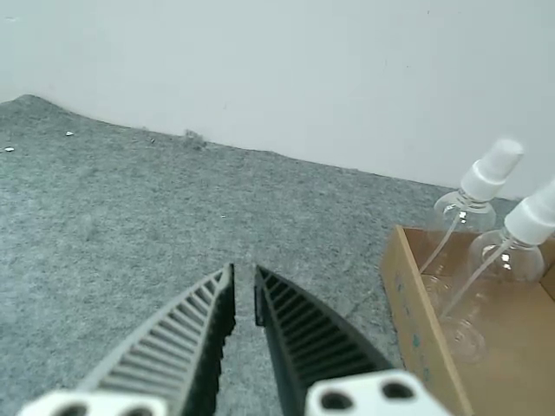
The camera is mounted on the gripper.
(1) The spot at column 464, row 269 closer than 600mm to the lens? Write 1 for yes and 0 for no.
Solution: 1
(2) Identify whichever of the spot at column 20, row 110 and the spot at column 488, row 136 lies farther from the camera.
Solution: spot at column 20, row 110
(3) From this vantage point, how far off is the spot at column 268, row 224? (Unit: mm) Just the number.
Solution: 384
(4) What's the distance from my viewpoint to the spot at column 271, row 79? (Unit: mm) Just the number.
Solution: 450
